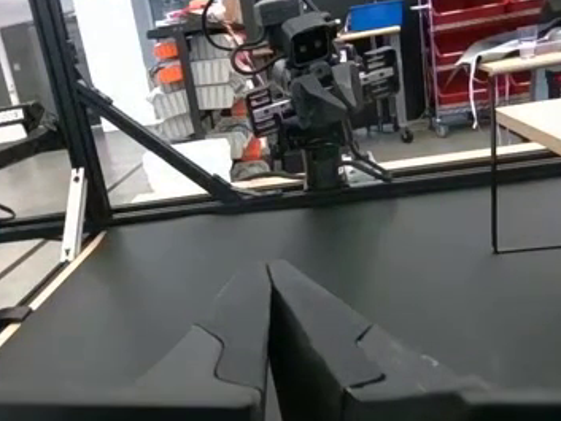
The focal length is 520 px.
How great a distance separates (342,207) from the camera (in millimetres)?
746

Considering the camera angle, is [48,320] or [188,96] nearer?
[48,320]

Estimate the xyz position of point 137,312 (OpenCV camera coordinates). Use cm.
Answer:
(-15.1, 10.7, 53.0)

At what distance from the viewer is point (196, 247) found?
0.683 meters

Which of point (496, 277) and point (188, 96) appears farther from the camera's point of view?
point (188, 96)

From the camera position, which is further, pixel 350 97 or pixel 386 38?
pixel 386 38

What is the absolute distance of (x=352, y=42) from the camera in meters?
4.275

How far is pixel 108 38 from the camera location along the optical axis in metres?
4.988

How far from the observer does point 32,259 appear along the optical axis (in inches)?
120.89

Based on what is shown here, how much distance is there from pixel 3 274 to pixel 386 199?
105.44 inches

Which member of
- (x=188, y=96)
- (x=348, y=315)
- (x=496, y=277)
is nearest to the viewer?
(x=348, y=315)

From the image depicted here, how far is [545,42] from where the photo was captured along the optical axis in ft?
8.236

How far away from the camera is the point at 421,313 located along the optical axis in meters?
0.465

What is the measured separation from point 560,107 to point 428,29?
4.212 metres

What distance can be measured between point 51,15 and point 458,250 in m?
0.615

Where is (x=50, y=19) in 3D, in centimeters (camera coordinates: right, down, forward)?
(-32.9, -27.3, 68.8)

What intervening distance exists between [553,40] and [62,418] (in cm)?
290.1

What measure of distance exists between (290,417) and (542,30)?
9.771 ft

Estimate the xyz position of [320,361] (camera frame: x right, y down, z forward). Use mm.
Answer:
(5, 20, 69)

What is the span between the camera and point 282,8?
0.631 metres

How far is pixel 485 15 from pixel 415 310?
427.2 cm

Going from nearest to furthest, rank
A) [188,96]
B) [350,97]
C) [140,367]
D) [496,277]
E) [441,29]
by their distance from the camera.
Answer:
[140,367], [496,277], [350,97], [188,96], [441,29]

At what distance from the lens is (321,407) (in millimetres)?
70
